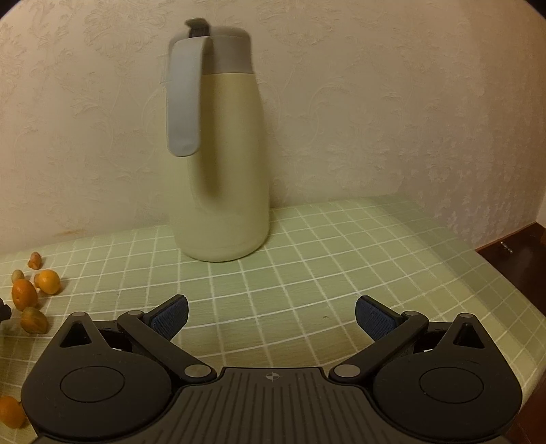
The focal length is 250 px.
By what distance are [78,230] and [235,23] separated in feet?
1.413

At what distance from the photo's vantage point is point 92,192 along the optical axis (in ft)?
1.135

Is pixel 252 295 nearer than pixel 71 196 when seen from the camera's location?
Yes

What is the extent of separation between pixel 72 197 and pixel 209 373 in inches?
17.30

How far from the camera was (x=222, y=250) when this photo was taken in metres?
0.300

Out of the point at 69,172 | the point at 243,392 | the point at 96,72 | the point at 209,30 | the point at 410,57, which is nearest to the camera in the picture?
the point at 243,392

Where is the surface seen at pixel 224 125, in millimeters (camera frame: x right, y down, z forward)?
(-45, -105, 226)

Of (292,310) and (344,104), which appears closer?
(292,310)

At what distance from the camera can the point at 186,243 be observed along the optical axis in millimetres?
304

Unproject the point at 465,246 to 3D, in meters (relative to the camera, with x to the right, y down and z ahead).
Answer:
(0.320, 0.018, 0.333)

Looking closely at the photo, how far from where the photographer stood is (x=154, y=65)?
0.919 feet

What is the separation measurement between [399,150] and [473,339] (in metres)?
0.499

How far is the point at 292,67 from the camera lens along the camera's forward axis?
33.6 cm

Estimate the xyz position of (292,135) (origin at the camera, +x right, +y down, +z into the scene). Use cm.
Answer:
(3.5, -16.4, 39.7)

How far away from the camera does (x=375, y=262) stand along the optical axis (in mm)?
308

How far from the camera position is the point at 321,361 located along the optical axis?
0.199 m

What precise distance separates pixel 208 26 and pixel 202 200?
18.2cm

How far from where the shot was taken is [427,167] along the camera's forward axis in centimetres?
51.5

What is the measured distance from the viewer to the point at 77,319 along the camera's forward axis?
0.070m

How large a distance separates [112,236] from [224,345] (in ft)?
0.909

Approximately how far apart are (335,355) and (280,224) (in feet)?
0.737

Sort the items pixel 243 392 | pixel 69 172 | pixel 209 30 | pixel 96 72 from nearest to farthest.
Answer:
pixel 243 392 < pixel 209 30 < pixel 96 72 < pixel 69 172

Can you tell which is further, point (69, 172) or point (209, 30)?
point (69, 172)
